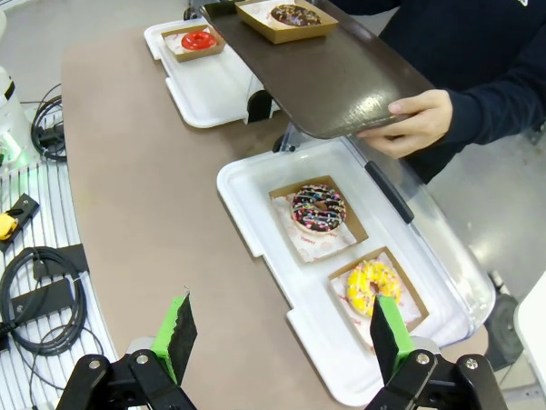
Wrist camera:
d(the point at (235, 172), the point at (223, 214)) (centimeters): 7.9
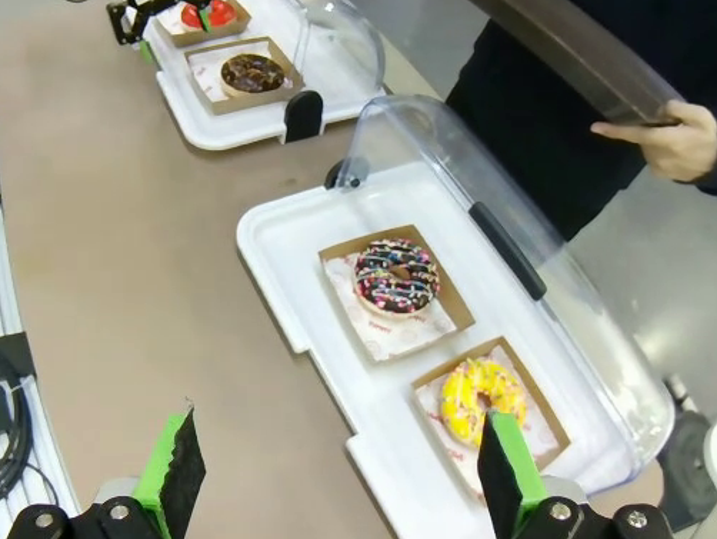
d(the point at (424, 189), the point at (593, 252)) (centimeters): 164.6
